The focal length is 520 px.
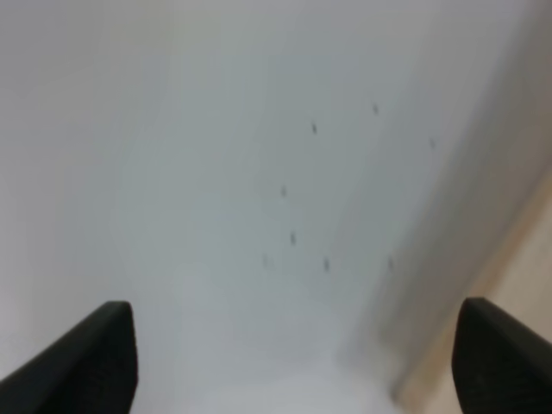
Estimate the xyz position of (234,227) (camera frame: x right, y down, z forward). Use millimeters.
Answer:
(-25, 9, 278)

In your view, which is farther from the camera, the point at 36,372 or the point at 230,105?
the point at 230,105

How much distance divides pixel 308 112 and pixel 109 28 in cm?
10.3

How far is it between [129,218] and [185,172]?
40 millimetres

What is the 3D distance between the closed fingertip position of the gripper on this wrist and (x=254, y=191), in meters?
0.15

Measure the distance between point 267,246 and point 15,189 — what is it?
0.445 ft

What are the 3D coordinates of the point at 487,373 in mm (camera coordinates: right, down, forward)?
(42, 33, 107)

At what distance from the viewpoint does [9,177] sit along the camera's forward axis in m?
0.28

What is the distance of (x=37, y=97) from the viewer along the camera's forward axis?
26.3 centimetres

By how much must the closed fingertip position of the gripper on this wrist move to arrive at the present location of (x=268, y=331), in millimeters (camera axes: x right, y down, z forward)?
(-10, 38, 171)

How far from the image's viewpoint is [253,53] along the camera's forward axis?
0.832 ft

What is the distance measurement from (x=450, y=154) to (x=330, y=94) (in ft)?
0.22

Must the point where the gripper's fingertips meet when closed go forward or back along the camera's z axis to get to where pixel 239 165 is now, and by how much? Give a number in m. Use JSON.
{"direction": "forward", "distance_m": 0.145}

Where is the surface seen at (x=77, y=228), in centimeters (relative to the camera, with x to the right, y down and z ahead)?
(-10.9, 0.9, 28.1)

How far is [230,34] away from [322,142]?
68mm

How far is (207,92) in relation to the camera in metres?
0.26

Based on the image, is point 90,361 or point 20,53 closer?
point 90,361

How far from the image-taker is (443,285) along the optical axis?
0.924 ft

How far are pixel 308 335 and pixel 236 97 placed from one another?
136 millimetres

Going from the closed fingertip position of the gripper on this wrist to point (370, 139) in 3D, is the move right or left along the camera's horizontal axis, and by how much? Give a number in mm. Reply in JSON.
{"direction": "right", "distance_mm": 42}

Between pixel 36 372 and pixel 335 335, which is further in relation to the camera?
pixel 335 335

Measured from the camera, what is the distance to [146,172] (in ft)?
0.89

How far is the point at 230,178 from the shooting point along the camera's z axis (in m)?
0.27

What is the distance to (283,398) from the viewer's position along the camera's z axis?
30.6cm

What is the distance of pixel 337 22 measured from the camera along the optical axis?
248mm
